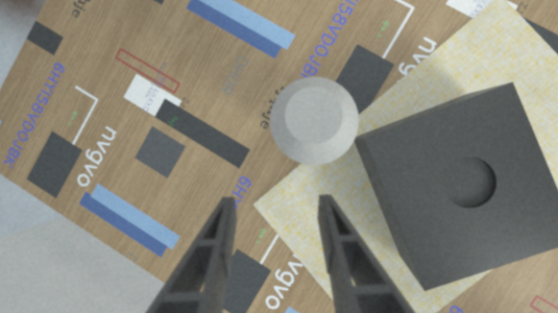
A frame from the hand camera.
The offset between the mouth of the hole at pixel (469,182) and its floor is 0.2in.
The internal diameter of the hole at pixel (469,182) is 1.9in.
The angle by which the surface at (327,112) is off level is 0 deg.
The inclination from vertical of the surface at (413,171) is 90 deg.
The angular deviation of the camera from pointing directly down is 8 deg.
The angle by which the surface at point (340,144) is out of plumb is 25 deg.
